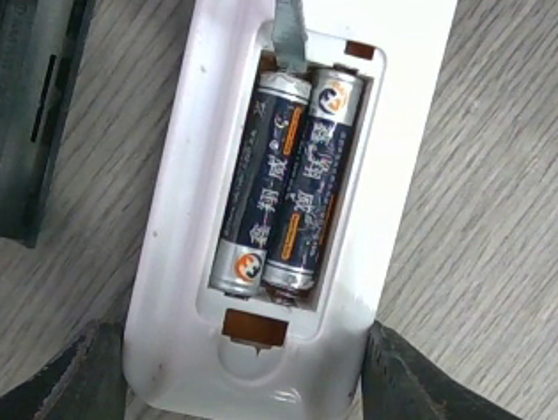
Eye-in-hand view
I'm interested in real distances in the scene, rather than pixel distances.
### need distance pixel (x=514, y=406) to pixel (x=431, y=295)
3.6 cm.

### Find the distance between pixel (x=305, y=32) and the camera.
12.7 cm.

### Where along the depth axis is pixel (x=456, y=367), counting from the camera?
16.2 cm.

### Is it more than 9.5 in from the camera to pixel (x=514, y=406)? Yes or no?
No.

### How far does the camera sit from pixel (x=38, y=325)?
14.8 cm.

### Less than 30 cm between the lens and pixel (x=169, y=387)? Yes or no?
Yes.

